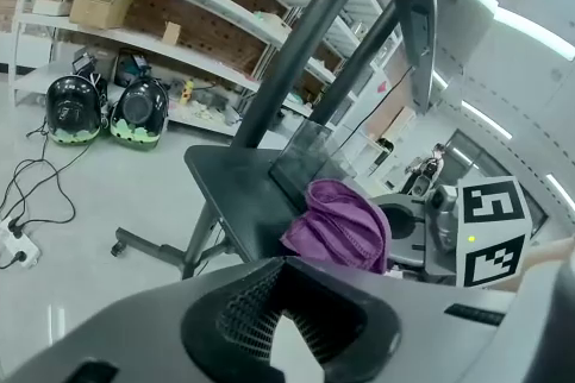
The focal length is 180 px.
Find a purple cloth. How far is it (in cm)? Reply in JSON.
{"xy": [344, 230], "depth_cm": 15.4}
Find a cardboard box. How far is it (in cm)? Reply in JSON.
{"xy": [173, 31], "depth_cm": 90.6}
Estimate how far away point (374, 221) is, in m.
0.146
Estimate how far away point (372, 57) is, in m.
0.367
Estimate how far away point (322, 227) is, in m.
0.164
